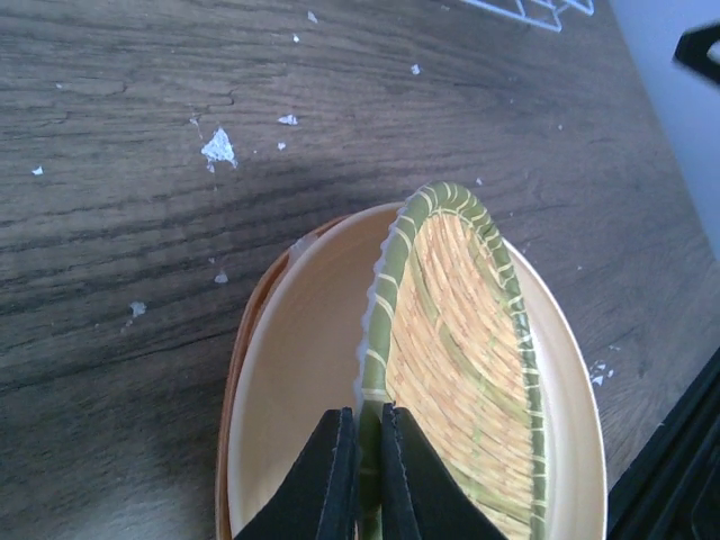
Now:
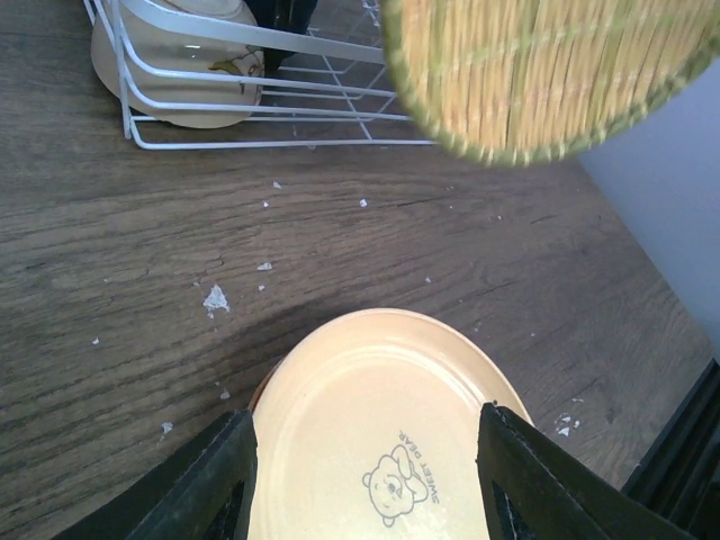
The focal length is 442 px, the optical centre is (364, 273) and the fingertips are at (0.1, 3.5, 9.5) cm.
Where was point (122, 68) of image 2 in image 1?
out of view
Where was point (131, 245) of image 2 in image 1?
[101, 45]
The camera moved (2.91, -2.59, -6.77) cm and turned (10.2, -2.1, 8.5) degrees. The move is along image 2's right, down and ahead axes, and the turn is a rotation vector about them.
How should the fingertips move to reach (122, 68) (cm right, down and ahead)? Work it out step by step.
Same point in image 1: out of view, so can't triangulate
Estimated depth ≈ 24.7 cm
Right of the camera ≈ -13.7 cm
Down from the camera ≈ -11.7 cm
From the fingertips = (right, down, depth) - fingertips = (-13.7, -11.7, 24.7) - (0.1, 3.5, 9.5) = (-13.8, -15.2, 15.2) cm
Is that point where the fingertips would close? no
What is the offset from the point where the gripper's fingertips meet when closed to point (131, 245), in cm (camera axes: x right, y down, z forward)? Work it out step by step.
Same point in image 1: (101, 45)
Lens distortion: small
Corrected for the turn = (101, 45) rotated by (-10.2, 2.1, -8.5) degrees = (115, 176)
Shift in y = 176 - 245 = -69 px
Pixels from centre = 176 - 273 = -97 px
Depth = (focal length · move down - pixels from centre · move ahead) / shift = (442 · (-2.59) - (-97) · (-6.77)) / (-69) = (-1144.78 - 656.69) / (-69) = -1801.47 / (-69) = 26.1 cm
Right of the camera = (x - centre x) · depth / focal length = (131 - 364) · 26.1 / 442 = -13.8 cm
Down from the camera = (y - centre y) · depth / focal length = (245 - 273) · 26.1 / 442 = -1.7 cm
From the fingertips = (right, down, depth) - fingertips = (-13.8, -1.7, 26.1) - (0.1, 3.5, 9.5) = (-13.9, -5.2, 16.6) cm
Is that point where the fingertips would close? no
